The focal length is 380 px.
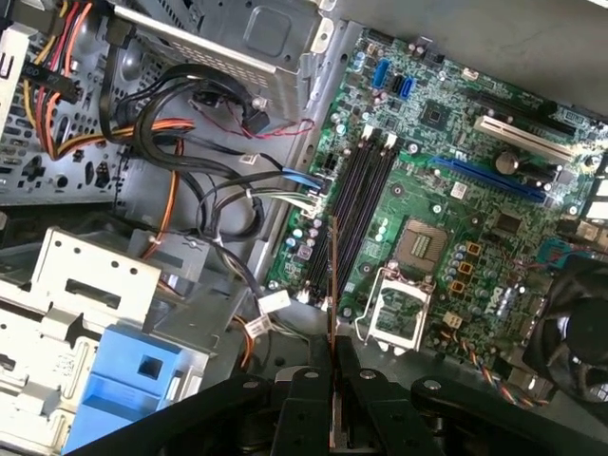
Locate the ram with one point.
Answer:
[331,275]

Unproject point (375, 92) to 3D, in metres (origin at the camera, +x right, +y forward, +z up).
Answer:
(0.060, 0.314, 0.117)

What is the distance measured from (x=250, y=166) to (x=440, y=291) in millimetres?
206

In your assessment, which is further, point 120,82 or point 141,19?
point 120,82

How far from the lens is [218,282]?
0.342 m

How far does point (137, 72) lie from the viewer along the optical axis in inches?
11.12

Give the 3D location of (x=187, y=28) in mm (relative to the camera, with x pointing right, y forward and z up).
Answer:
(-96, 305, 166)

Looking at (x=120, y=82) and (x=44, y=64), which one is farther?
(x=120, y=82)

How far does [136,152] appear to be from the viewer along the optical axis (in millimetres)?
326

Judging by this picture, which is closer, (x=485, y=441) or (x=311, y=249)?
(x=485, y=441)

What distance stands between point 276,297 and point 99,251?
6.11 inches

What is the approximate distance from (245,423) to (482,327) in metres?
0.308

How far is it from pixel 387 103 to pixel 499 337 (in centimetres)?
23.8

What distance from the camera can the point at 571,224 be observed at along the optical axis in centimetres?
32.3

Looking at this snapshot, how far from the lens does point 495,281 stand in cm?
34.3

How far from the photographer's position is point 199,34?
32.5 centimetres

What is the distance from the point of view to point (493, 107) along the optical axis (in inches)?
12.49

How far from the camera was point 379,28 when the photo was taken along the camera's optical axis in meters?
0.314
